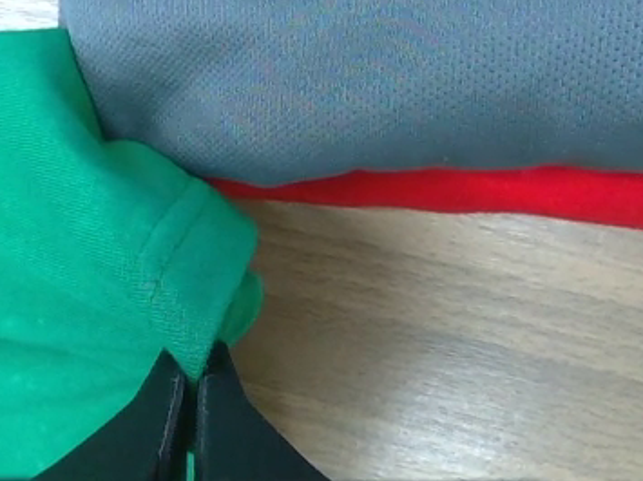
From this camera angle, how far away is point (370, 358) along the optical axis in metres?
0.219

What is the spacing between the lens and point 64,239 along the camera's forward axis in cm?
17.1

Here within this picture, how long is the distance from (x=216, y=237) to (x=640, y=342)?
128 millimetres

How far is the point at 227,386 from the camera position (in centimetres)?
11.6

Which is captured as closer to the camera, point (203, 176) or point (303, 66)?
point (303, 66)

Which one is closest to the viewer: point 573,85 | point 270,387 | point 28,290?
point 573,85

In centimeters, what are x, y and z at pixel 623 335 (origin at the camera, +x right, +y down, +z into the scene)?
(8.4, 2.7, 21.1)

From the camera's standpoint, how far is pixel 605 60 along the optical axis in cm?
13.5

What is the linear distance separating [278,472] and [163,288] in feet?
0.214

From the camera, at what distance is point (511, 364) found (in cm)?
21.5

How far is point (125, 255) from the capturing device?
0.147 m

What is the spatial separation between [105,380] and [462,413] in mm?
109

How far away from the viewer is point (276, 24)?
0.508 ft

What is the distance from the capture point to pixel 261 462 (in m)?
0.085

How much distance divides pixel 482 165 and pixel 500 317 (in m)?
0.069

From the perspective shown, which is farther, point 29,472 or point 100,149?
point 29,472

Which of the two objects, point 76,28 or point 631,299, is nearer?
point 76,28

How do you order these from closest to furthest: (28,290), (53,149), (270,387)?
(53,149), (28,290), (270,387)

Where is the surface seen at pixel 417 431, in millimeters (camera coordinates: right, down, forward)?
(29, 58, 220)

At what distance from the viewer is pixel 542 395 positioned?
8.48 inches

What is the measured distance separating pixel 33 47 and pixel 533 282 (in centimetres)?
14.9

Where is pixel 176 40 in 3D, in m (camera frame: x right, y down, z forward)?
(-0.033, -0.046, 0.161)

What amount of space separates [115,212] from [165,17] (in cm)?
4.7
